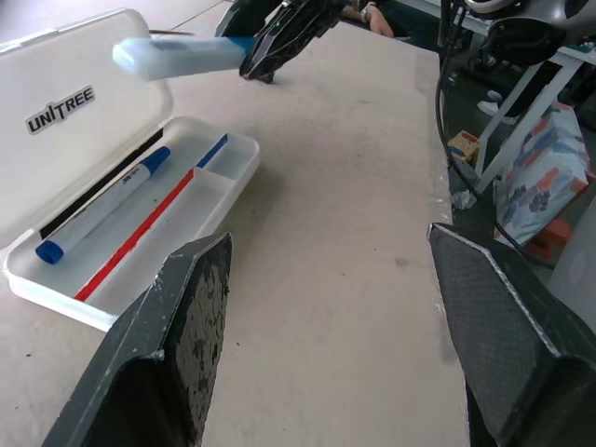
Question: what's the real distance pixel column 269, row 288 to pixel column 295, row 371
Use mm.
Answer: 54 mm.

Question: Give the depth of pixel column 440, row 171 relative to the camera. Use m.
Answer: 0.374 m.

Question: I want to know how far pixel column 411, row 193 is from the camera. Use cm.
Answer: 34.0 cm.

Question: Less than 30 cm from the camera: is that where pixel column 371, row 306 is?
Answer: Yes.

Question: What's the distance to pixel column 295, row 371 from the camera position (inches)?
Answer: 7.8 in.

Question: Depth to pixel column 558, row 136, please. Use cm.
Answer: 119.9 cm.

